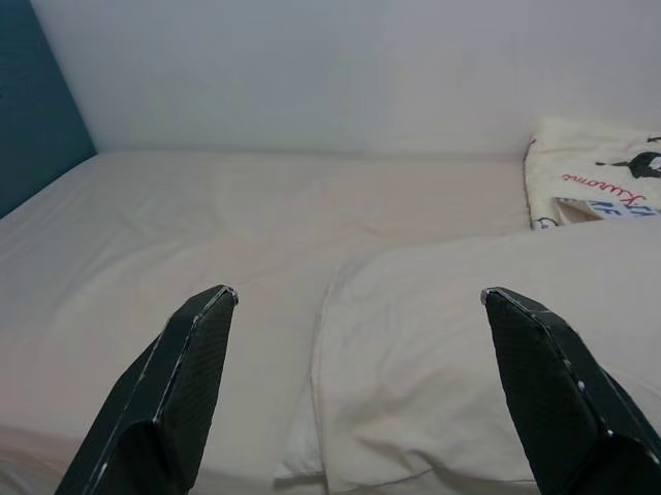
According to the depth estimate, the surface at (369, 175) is 1000 mm from the camera.
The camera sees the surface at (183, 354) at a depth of 77 mm.
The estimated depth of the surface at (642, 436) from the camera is 63 mm.
